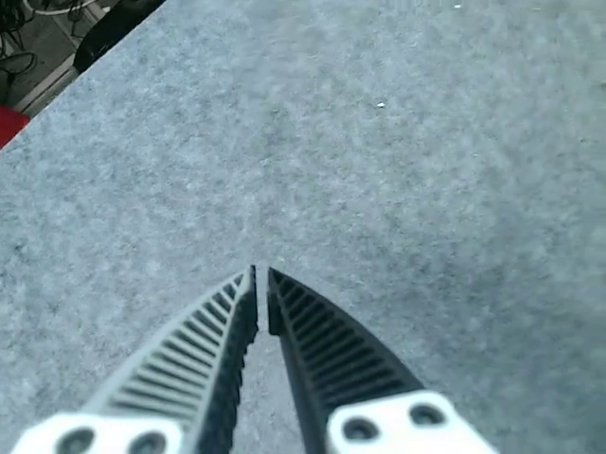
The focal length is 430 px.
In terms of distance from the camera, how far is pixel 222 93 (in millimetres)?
217

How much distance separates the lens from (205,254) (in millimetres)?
215

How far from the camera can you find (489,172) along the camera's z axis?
19.8 cm

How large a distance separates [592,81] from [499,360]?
0.13 m

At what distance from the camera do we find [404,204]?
20.3 centimetres

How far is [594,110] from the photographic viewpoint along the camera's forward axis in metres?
0.20

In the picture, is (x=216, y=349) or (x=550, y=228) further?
(x=550, y=228)

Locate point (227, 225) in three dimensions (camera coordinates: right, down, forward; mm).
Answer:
(-36, -2, 214)

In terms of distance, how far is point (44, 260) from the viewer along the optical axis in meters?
0.23

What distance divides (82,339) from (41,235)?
59 millimetres

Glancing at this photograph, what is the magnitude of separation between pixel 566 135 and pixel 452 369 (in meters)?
0.12

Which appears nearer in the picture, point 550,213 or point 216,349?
point 216,349

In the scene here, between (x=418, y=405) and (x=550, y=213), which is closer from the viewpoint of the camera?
(x=418, y=405)

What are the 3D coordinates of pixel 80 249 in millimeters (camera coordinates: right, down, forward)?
(-114, 10, 224)

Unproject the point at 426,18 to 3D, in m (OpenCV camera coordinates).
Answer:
(0.061, -0.101, 0.205)

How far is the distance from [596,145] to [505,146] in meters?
0.04

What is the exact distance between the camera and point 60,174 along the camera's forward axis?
0.23m

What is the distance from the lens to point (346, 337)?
0.10 m

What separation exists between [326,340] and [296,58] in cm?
16.0

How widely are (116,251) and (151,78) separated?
9.1 centimetres

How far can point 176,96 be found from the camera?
220 mm
